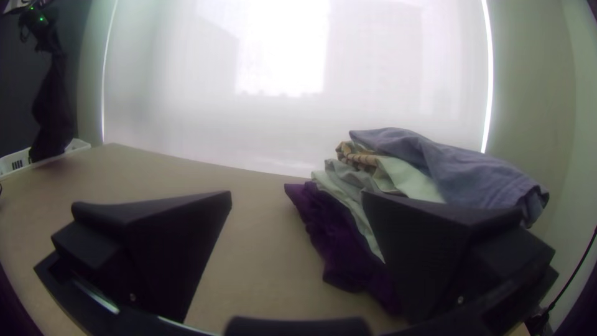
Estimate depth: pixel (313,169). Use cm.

68.4 cm.

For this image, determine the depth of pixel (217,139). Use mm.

724 mm.

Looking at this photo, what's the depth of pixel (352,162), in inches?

11.9 in.

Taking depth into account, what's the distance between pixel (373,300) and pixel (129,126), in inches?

44.6 in.

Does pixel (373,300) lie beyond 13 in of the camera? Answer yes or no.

No.

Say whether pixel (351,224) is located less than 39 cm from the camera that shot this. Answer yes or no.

Yes.

